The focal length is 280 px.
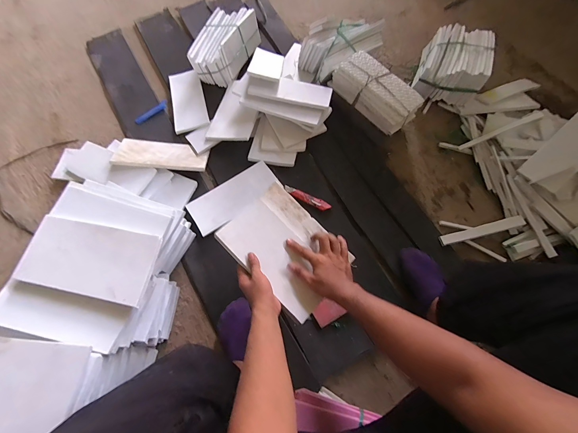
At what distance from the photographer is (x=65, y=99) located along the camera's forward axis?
1.04 m

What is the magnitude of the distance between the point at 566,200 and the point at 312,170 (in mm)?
727

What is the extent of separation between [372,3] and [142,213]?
4.280 feet

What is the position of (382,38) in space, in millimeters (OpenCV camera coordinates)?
(349, -665, 1030)

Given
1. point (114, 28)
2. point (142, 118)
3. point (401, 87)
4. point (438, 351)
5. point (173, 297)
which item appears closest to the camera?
point (438, 351)

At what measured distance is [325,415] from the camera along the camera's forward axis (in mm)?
565

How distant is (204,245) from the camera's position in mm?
818

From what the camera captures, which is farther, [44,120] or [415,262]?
[44,120]

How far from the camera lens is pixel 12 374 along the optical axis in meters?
0.45

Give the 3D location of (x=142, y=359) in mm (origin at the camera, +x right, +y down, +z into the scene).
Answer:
(-350, 342, 659)

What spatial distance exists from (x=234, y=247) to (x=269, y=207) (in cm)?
12.6

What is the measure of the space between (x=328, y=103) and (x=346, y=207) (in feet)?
1.09

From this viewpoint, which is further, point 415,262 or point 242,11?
point 242,11

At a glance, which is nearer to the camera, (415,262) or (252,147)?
(415,262)

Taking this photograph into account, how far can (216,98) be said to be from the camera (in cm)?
106.3

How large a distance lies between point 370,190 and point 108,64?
1098 millimetres

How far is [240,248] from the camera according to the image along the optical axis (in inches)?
24.19

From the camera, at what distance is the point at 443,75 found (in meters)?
0.91

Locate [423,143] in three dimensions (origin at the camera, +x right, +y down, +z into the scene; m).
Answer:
(0.463, -0.254, 0.954)

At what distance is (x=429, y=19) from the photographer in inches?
46.90

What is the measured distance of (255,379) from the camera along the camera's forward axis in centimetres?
41.8

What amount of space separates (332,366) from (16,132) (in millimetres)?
1302

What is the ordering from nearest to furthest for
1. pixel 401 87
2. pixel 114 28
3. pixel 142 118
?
pixel 401 87 < pixel 142 118 < pixel 114 28
